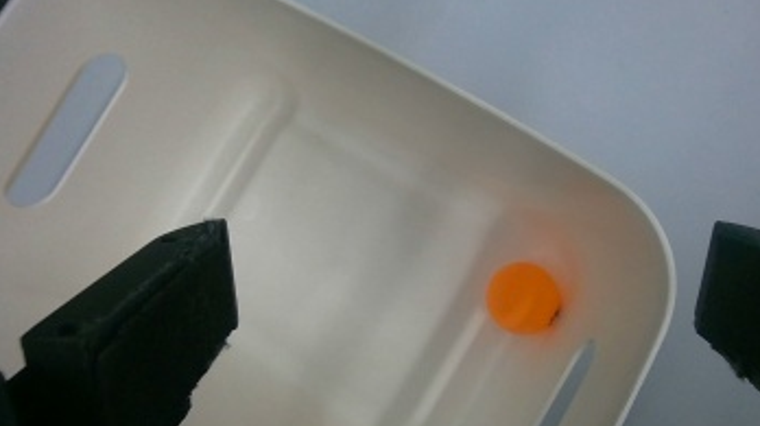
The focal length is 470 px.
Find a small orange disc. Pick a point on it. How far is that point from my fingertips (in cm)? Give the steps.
Where the fingertips would meet: pixel (466, 232), depth ≈ 11.2 cm
Small orange disc: pixel (525, 296), depth ≈ 26.7 cm
Forward = object depth - fingertip depth = 26.7 - 11.2 = 15.5 cm
Right of the fingertips ≈ 4.8 cm
Down from the fingertips ≈ 4.5 cm
Total distance = √(forward² + right² + down²) = √(15.5² + 4.8² + 4.5²) = 16.8 cm
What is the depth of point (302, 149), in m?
0.310
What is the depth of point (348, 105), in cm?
30.9
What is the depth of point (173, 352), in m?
0.069
